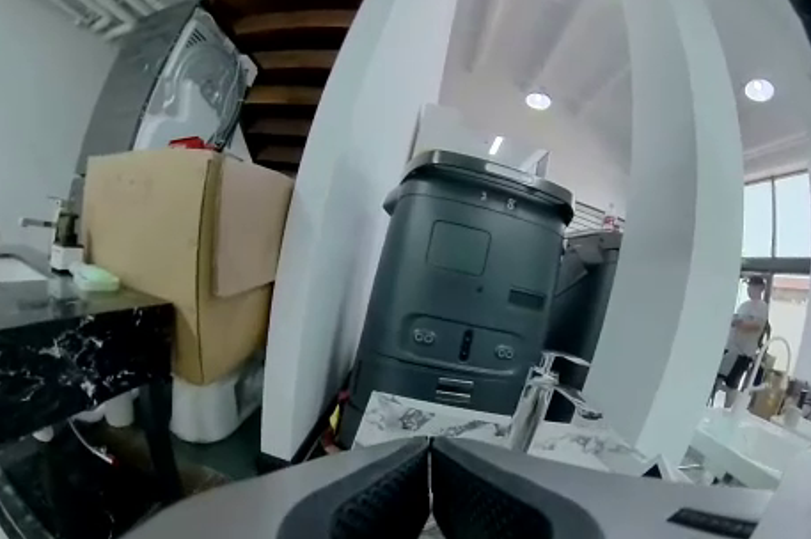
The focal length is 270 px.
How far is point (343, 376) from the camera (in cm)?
115.7
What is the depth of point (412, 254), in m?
0.697
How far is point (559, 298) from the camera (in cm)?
104.2
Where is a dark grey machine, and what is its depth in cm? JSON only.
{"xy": [460, 302], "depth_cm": 69.9}
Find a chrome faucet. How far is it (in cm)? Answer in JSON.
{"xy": [540, 387], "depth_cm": 33.4}
